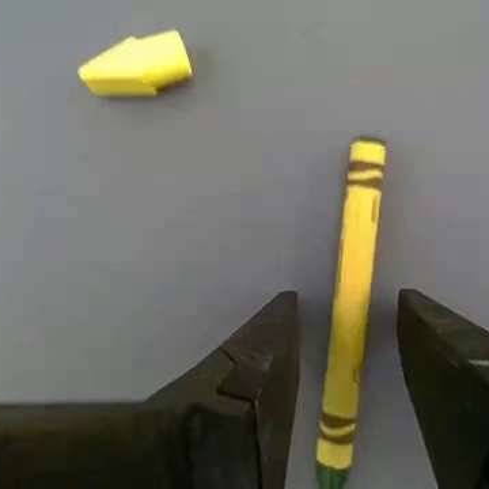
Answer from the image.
- A horizontal scan of the image sees the yellow stub before the long yellow crayon. At which edge, left or right, does the scan finish?
(A) right
(B) left
- A
- Pushing the long yellow crayon leftward: does that bring it nearer the image centre?
(A) no
(B) yes
- B
